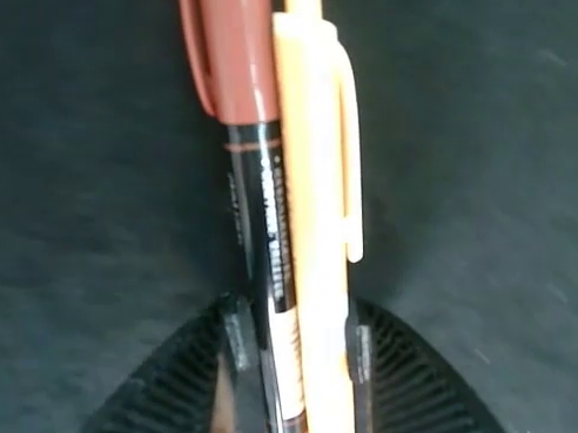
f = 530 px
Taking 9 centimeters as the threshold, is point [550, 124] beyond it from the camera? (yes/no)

yes

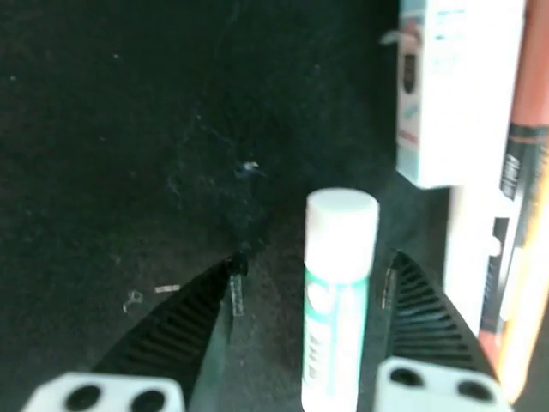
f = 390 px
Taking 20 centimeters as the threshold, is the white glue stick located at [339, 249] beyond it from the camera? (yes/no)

no

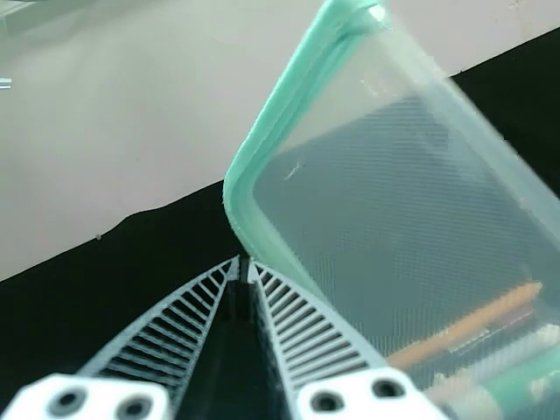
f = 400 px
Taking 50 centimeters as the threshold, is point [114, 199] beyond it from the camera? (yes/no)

no

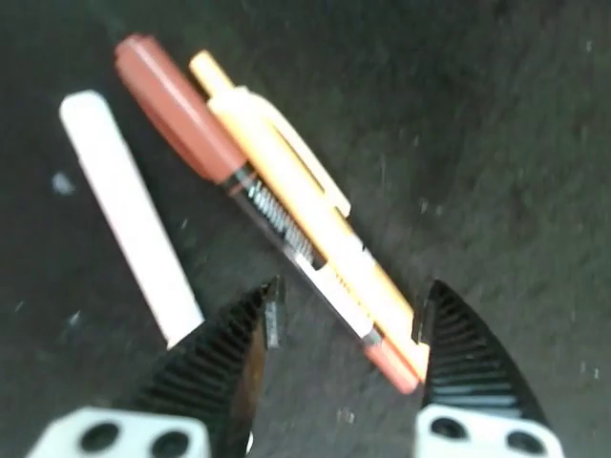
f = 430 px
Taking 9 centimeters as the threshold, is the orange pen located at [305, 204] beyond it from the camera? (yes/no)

yes

